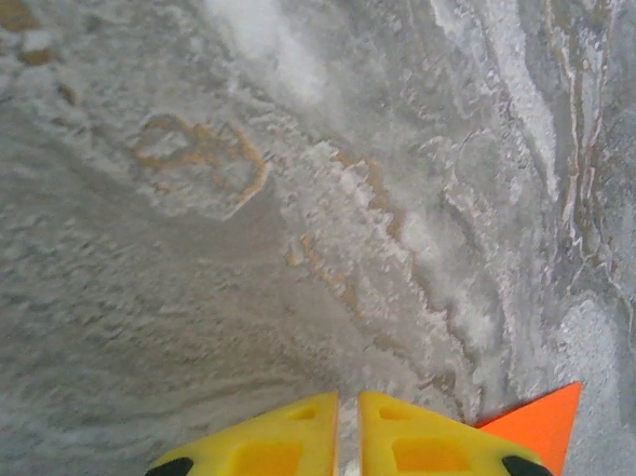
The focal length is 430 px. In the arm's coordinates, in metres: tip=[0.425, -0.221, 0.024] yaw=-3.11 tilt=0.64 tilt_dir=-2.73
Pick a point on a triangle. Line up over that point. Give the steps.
Triangle: at (540, 425)
Where the gripper would land: (331, 403)
Gap right in the picture ≈ 0.092 m
Gap up in the picture ≈ -0.041 m
Picture right, in the arm's axes = (cos(yaw), sin(yaw)) = (cos(-3.11), sin(-3.11)) = (-1.000, -0.032)
Picture up, in the arm's axes = (-sin(yaw), cos(yaw)) = (0.032, -1.000)
Move = gap right * picture right + gap up * picture up = 0.092 * (-1.000, -0.032) + (-0.041) * (0.032, -1.000) = (-0.093, 0.038) m
New position = tip + move = (0.425, -0.221) + (-0.093, 0.038) = (0.332, -0.183) m
Distance to move = sqrt((-0.093)^2 + 0.038^2) = 0.100 m
Already lined up (within 0.02 m)? 0.100 >= 0.02, so no
